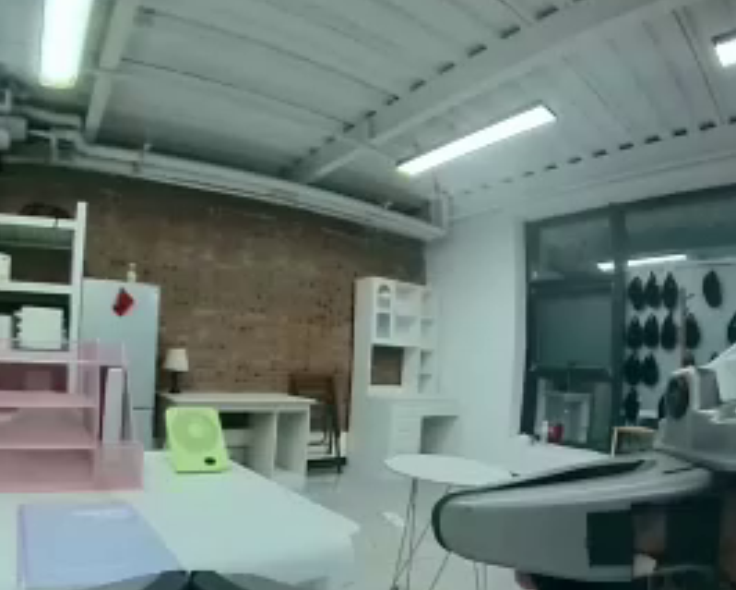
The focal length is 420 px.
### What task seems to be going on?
No clear task can be made out, as nothing in view is plainly being handled.

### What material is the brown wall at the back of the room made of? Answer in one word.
Brick

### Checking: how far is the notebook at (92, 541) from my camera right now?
38 centimeters.

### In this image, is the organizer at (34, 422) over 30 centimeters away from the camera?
Yes.

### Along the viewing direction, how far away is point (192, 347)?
322 centimeters.

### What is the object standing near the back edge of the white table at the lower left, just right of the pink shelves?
It is a small light green fan.

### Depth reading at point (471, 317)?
472 centimeters.

